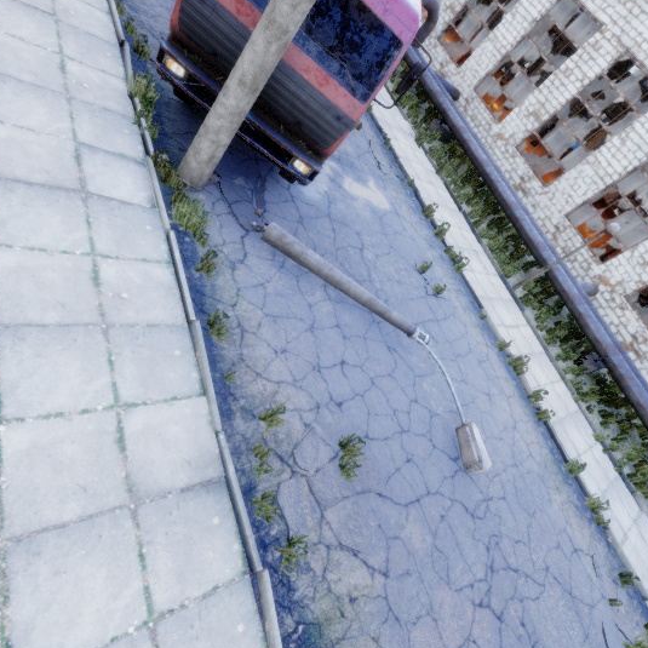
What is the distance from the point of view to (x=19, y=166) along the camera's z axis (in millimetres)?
4723

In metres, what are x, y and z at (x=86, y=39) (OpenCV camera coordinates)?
(-4.18, -4.99, 6.78)

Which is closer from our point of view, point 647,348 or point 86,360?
point 86,360

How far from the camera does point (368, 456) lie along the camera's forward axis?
19.0 ft

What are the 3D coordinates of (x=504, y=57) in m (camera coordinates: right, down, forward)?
(9.28, -13.75, 20.69)

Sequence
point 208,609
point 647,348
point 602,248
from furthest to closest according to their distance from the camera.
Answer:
point 602,248 > point 647,348 > point 208,609

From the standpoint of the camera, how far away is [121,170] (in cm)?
570

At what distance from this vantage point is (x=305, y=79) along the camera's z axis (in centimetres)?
569

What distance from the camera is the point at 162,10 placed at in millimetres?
8964

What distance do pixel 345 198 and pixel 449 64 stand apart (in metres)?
18.6

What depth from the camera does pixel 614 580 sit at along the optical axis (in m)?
8.39

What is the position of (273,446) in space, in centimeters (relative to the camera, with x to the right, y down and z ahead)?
(-67, 158, 494)

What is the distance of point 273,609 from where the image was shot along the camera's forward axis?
382 cm

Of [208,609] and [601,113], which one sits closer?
[208,609]

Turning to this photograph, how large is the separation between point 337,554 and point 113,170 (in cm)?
608

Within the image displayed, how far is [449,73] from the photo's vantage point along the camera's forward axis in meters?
22.7

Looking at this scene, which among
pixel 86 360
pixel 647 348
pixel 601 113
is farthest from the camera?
pixel 601 113

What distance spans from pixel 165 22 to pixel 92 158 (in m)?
5.54

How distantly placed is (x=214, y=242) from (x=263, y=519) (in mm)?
4097

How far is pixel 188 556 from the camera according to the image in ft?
12.2

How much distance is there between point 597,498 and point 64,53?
45.9ft

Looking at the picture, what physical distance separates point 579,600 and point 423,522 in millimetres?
4136
